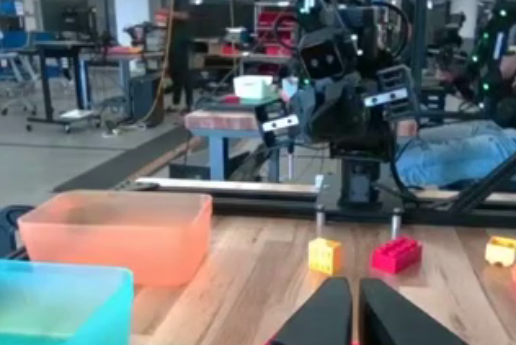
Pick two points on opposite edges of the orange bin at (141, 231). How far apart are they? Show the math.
True size ≈ 19.1 cm
Edges: (19, 232), (207, 241)
Apparent size = √((207 - 19)² + (241 - 232)²) = 188 px
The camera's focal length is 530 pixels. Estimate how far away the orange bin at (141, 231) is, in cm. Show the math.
Depth = focal length × true size / apparent size = 530 × 19.1 / 188 = 53.8 cm
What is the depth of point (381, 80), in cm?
57.3
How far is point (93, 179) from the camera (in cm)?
375.4
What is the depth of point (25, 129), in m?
5.11
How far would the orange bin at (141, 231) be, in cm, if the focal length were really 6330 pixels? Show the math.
Depth = focal length × true size / apparent size = 6330 × 19.1 / 188 = 643.1 cm
